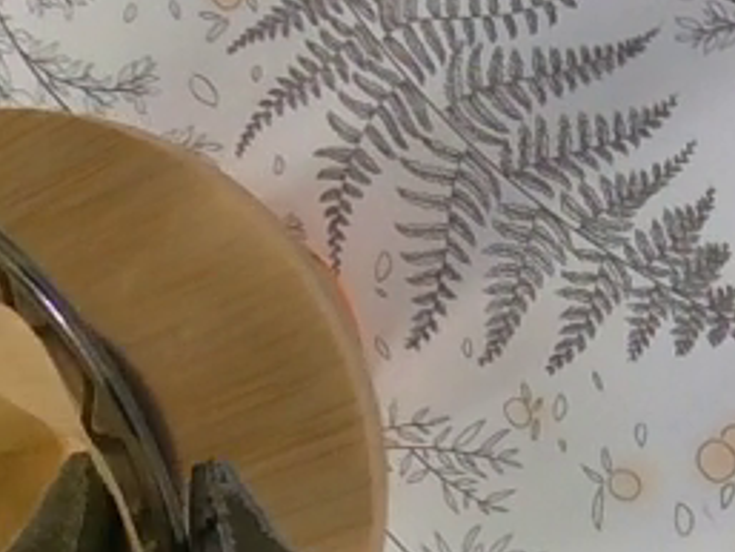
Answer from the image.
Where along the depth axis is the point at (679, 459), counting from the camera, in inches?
12.3 in

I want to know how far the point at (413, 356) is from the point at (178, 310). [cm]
15.0 cm

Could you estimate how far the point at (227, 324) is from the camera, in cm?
17.3 cm

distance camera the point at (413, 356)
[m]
0.315 m

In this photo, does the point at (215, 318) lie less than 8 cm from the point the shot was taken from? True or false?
False

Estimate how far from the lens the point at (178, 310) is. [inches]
6.8 in

